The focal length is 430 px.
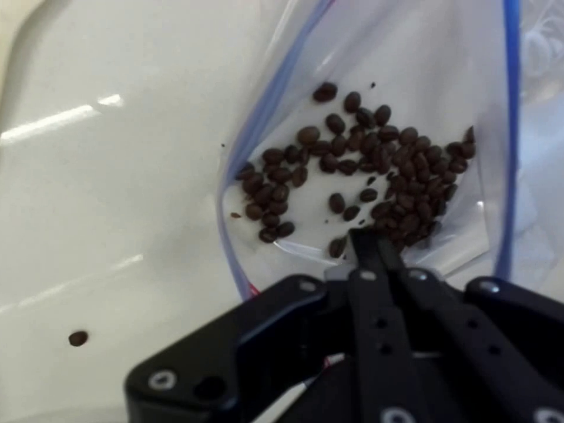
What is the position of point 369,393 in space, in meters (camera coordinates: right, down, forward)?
(0.015, 0.031, 0.073)

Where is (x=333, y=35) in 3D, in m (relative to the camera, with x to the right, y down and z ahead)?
(0.022, -0.076, 0.185)

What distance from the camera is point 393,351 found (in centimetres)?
8.7

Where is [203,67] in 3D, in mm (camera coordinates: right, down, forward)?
(-32, -59, 177)

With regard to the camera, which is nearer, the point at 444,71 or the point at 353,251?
the point at 353,251

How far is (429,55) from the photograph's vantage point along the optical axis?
0.658 feet

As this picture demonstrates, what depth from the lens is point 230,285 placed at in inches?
8.82

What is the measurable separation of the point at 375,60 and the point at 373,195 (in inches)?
2.60

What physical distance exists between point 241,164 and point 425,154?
9.5cm

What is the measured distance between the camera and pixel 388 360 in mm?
84

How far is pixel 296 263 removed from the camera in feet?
0.75

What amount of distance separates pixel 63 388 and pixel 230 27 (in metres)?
0.19

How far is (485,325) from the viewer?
0.10 metres

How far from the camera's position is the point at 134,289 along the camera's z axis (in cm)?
21.0

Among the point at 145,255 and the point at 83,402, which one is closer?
the point at 145,255

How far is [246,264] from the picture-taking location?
0.22 meters

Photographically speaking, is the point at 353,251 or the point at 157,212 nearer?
the point at 353,251

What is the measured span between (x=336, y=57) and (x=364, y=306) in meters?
0.12

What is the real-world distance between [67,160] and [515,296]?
169 mm

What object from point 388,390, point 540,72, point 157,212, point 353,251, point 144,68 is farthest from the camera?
point 540,72

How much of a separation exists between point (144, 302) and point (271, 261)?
0.217ft

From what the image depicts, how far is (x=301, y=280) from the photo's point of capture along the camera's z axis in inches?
4.70

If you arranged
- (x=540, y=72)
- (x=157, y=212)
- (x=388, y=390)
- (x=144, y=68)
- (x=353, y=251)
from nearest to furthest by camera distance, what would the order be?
(x=388, y=390) → (x=353, y=251) → (x=144, y=68) → (x=157, y=212) → (x=540, y=72)
